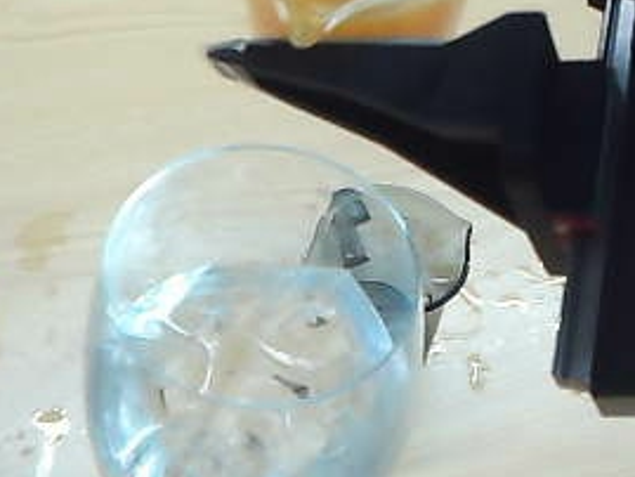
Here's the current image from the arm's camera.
Operator: how far away is point [55, 206] from the camera in this shot
[A] 8.6 cm [B] 26.6 cm [C] 15.1 cm [D] 46.8 cm
Robot: D
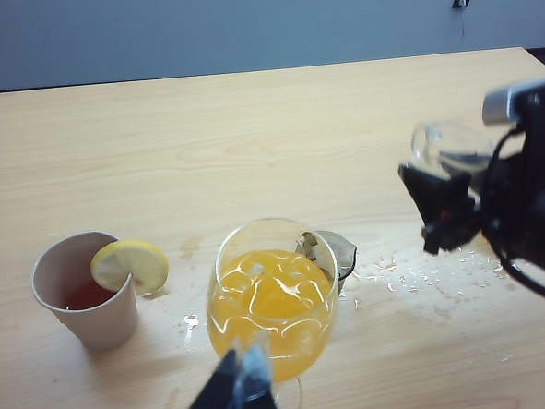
Operator: how far away is point [503, 196] from the camera in this shot
[A] 31.1 cm [B] 18.2 cm
Robot: A
